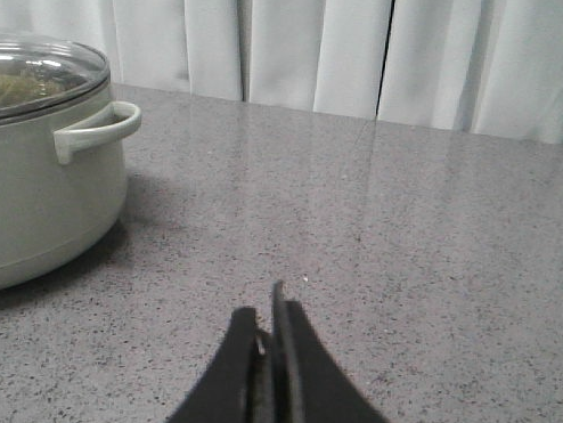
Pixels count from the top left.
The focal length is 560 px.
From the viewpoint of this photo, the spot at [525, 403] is 35 centimetres away.
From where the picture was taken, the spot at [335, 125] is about 75 centimetres away.
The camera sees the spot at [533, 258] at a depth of 49 centimetres.
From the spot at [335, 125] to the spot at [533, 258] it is 33 centimetres.
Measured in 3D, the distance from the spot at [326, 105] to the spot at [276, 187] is 26 centimetres.
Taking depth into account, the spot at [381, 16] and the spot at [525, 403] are 52 centimetres apart.
